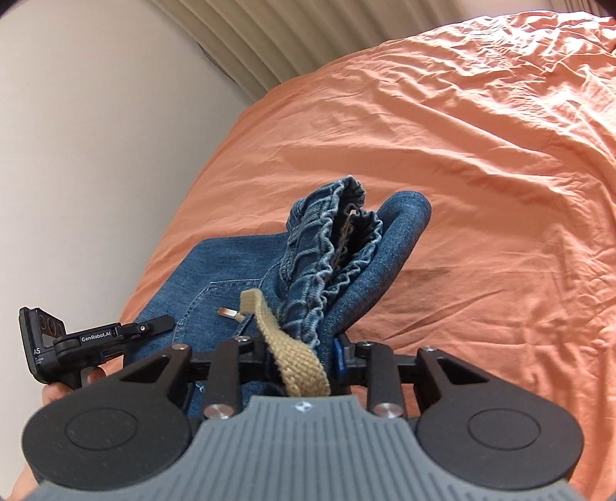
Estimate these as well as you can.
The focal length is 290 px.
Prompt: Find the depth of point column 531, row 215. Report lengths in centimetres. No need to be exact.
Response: 23 cm

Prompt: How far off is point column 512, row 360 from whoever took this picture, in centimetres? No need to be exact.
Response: 18 cm

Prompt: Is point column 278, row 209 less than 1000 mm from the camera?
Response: Yes

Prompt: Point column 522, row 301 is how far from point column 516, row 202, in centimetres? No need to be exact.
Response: 12 cm

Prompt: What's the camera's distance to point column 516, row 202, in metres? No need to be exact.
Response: 0.25 m

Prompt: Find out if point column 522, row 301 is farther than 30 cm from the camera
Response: No

